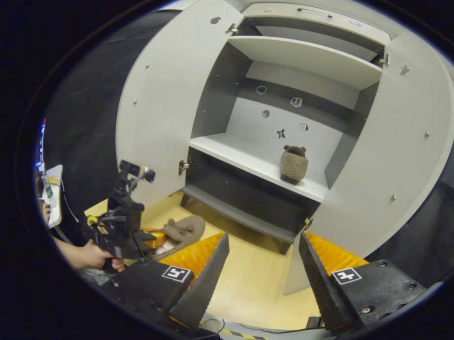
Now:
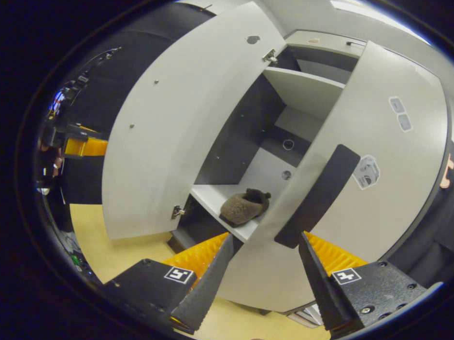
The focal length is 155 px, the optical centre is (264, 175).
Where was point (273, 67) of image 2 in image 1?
[236, 36]
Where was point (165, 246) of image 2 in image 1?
[179, 208]
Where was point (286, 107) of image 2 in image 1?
[253, 62]
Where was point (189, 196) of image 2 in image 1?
[190, 149]
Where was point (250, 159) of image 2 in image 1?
[231, 108]
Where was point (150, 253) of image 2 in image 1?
[169, 217]
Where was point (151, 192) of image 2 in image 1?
[159, 154]
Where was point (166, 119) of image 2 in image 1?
[161, 91]
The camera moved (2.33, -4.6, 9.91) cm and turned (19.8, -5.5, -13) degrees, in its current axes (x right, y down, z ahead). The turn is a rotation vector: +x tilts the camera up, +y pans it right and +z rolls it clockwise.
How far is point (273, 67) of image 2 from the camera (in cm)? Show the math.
Match in image 1: (236, 36)
Lens distortion: too large to triangulate
Depth ≈ 34.3 cm
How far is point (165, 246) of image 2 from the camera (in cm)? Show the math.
Match in image 1: (179, 208)
Lens distortion: too large to triangulate
Depth ≈ 44.5 cm
